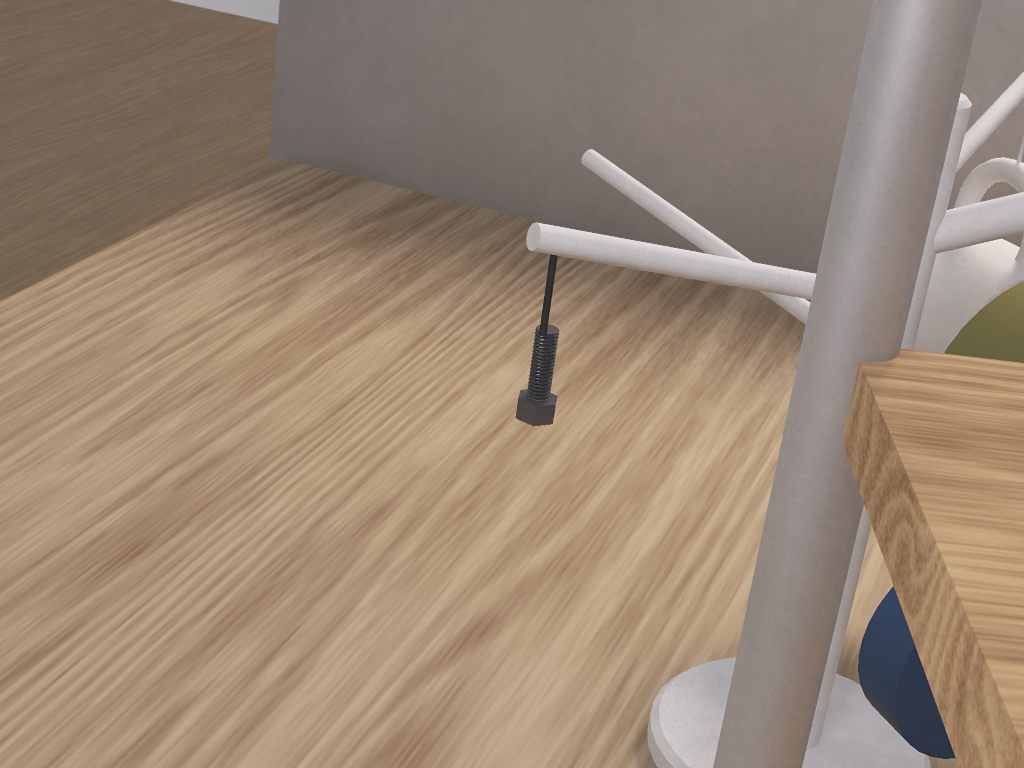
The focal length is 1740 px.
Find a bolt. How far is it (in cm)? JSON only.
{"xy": [538, 394], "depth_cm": 57.0}
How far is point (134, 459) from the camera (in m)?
0.855
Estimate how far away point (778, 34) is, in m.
1.144
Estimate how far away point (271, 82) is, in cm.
463.4
